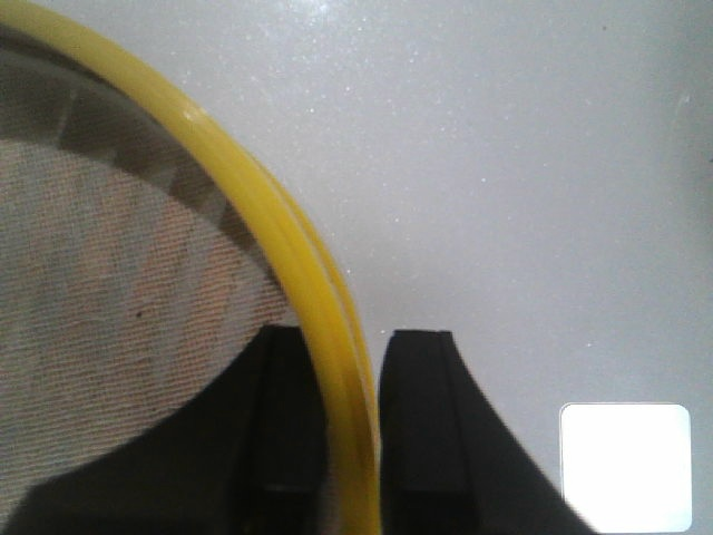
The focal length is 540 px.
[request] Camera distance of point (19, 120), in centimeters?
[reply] 15.2
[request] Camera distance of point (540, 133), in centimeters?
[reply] 17.4
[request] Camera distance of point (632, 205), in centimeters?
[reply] 17.2
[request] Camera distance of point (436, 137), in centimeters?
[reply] 17.4
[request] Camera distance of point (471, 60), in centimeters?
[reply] 17.5
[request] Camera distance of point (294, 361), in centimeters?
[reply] 10.0
